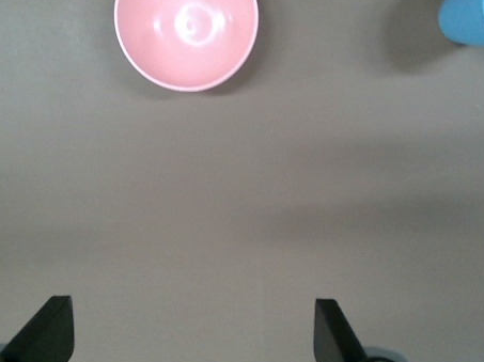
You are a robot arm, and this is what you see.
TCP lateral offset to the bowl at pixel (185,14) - 2.8 centimetres to the left
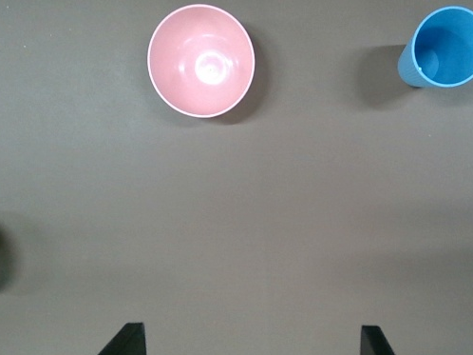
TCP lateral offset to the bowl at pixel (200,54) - 9.5 centimetres to the left
